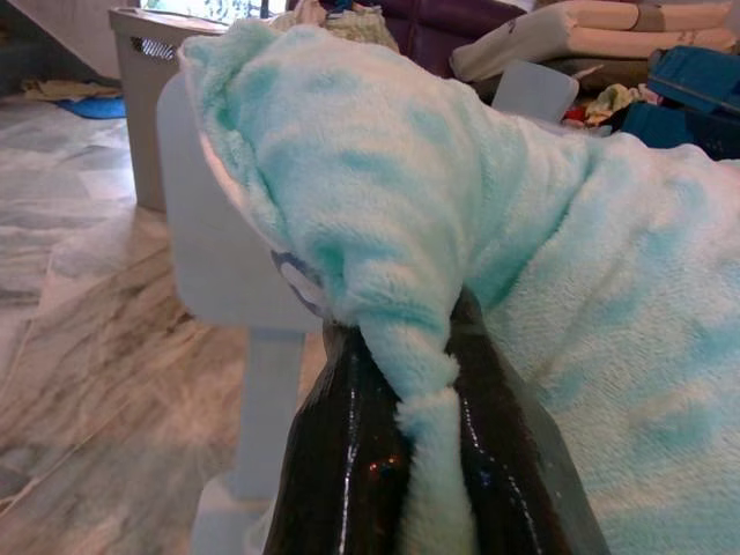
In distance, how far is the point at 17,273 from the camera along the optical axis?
1.049m

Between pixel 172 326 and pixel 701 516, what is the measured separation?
105.7 cm

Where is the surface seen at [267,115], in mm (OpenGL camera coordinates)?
(-21, 33, -92)

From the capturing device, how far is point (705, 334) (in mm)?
90

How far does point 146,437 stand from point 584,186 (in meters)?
0.848

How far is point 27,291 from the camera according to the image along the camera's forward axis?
1.005 m

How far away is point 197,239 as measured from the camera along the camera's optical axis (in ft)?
1.076

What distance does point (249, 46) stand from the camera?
10.8 centimetres

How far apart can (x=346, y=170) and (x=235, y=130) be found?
3.8cm

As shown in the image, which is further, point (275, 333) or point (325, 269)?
point (275, 333)

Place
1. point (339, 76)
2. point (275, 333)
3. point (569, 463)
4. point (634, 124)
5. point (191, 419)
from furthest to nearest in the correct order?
1. point (634, 124)
2. point (191, 419)
3. point (275, 333)
4. point (339, 76)
5. point (569, 463)

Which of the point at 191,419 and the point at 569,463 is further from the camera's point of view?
the point at 191,419

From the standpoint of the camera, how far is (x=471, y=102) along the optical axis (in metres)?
0.104

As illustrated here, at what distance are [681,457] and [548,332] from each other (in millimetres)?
31

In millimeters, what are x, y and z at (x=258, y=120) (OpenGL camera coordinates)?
(-23, 32, -94)

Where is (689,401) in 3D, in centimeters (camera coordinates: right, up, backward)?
(5.7, -2.2, -8.4)

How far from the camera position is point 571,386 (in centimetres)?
9.1

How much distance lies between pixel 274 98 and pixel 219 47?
2.6 centimetres

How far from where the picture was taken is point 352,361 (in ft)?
0.208

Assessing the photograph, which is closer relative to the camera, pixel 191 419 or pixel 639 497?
pixel 639 497

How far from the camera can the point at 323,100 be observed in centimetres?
8.6

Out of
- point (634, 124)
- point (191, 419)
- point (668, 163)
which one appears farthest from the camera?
point (634, 124)

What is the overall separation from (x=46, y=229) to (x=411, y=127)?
1425mm
